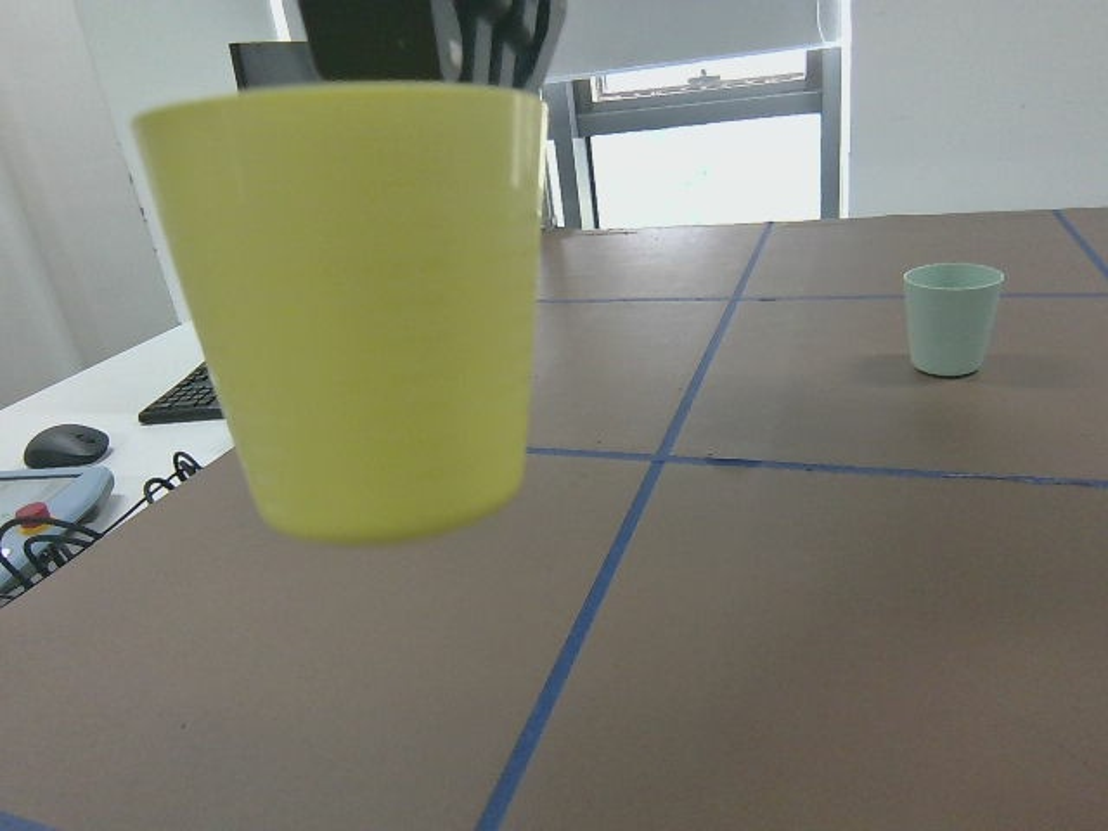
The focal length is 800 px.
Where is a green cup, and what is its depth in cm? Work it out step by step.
Location: (953, 298)
Opposite edges: (953, 264), (953, 376)
Span in pixels = 376 - 264 = 112 px
True span ~ 10.2 cm
Distance = focal length * true span / span in pixels = 800 * 10.2 / 112 = 72.9 cm
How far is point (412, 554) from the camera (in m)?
0.56
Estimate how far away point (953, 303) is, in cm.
67.0
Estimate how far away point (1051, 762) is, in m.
0.35
